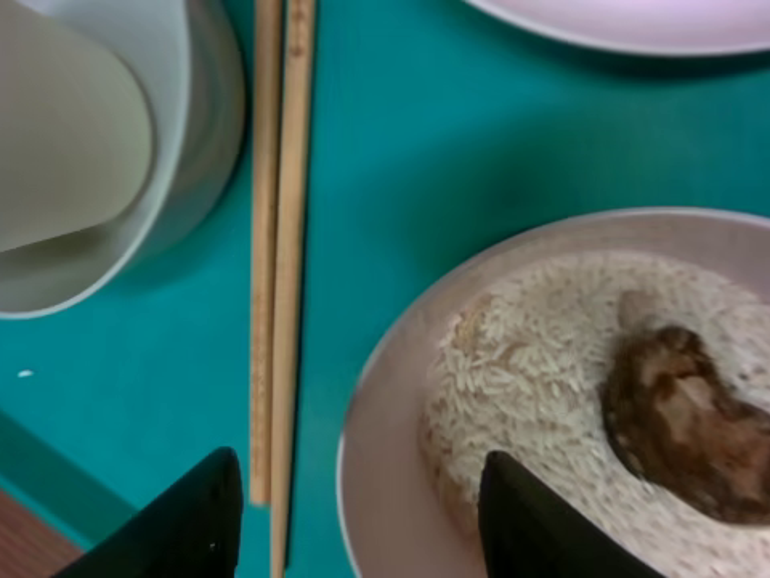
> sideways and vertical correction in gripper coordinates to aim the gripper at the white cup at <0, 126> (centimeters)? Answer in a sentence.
The alignment correction needed for the white cup at <0, 126> in the gripper's frame is 6.6 cm to the left and 5.9 cm up.
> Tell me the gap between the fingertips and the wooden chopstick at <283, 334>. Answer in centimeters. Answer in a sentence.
The gap between the jaw tips and the wooden chopstick at <283, 334> is about 7.0 cm.
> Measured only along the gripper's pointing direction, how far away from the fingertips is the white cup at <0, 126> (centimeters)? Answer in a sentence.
Measured along the approach axis, the fingertips are short of the white cup at <0, 126> by 2.7 cm.
